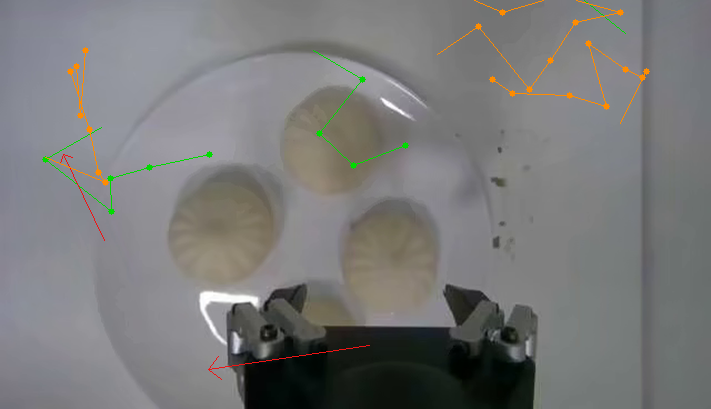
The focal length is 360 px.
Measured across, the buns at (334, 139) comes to eight centimetres.
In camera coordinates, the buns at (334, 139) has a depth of twenty-nine centimetres.
